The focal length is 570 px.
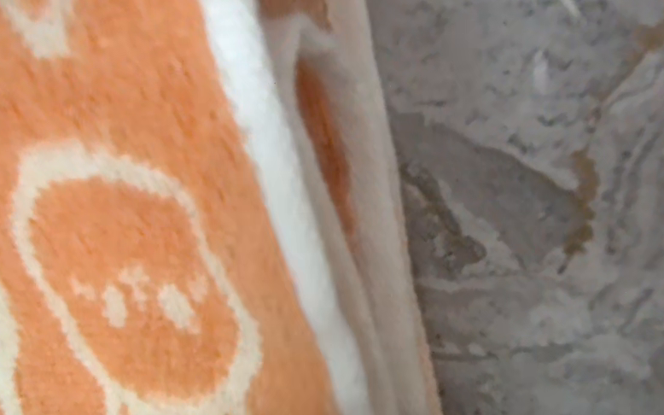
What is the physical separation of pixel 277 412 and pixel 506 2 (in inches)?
2.44

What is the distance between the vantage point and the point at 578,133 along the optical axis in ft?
0.253

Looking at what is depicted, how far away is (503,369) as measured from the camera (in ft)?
0.292

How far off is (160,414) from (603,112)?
8.0 centimetres

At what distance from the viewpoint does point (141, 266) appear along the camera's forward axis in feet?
0.285

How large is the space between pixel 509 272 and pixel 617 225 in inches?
0.67

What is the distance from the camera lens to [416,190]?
0.090 metres

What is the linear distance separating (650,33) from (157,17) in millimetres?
61

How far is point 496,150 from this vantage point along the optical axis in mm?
83

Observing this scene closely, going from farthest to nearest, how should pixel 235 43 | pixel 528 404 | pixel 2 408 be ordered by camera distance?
pixel 2 408, pixel 528 404, pixel 235 43

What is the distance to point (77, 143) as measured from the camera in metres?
0.085

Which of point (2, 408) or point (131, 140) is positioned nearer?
point (131, 140)

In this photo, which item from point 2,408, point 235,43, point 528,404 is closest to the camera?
point 235,43

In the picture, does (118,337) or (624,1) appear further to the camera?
(118,337)

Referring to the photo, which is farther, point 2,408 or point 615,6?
point 2,408

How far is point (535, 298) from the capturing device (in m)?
0.084

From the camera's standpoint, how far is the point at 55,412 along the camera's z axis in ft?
0.353

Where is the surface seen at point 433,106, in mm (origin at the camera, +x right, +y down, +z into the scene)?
(15, -14, 85)

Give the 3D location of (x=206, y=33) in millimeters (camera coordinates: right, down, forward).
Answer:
(-14, -18, 67)

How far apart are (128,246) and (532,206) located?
0.194ft

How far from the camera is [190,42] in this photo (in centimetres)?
6.9

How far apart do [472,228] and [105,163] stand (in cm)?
5.3

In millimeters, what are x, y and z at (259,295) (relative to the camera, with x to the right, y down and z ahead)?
(-9, 11, 76)
